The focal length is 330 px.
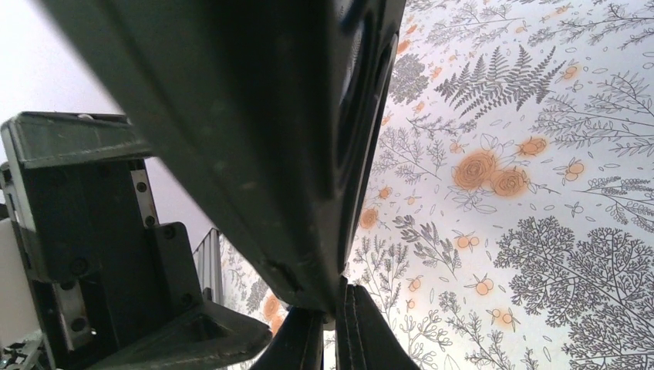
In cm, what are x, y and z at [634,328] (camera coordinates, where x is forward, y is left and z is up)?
(19.5, -18.1, -8.3)

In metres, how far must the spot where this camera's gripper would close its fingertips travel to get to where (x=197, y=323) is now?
0.107

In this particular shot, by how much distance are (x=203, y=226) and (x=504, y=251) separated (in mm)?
756

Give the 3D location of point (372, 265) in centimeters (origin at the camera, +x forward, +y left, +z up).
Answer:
(37.9, -5.1, -8.9)

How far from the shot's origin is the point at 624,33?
0.286 metres

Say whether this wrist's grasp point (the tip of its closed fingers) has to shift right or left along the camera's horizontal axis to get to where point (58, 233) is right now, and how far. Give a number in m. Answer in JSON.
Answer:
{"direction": "left", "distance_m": 0.116}

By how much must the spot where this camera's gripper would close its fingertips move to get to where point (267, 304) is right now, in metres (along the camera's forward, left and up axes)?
(0.410, 0.095, -0.143)

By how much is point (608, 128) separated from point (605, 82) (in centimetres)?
4.8

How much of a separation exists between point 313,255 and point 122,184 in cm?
15.1

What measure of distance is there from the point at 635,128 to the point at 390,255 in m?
0.234

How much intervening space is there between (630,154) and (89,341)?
357 mm

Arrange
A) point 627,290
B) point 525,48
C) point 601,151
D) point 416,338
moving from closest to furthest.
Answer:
point 627,290 → point 601,151 → point 416,338 → point 525,48

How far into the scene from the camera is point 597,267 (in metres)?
0.222

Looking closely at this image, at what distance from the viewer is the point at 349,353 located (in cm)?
6.1

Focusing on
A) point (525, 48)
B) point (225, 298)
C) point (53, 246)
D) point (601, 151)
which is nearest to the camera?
point (53, 246)

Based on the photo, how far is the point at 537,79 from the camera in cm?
33.1

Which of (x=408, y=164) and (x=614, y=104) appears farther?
(x=408, y=164)

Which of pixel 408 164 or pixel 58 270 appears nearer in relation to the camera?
pixel 58 270

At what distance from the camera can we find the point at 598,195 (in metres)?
0.241

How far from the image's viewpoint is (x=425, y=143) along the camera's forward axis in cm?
41.3

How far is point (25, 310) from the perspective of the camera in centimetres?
14.5

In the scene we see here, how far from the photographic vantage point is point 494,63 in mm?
389

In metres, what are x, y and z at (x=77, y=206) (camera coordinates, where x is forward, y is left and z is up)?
(0.145, 0.111, -0.008)

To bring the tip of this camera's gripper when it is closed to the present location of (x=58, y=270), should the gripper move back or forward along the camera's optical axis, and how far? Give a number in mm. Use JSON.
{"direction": "forward", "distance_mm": 42}

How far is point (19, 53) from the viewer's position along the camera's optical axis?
59.0cm

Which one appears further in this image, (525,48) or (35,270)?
(525,48)

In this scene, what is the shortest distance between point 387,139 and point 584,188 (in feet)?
0.859
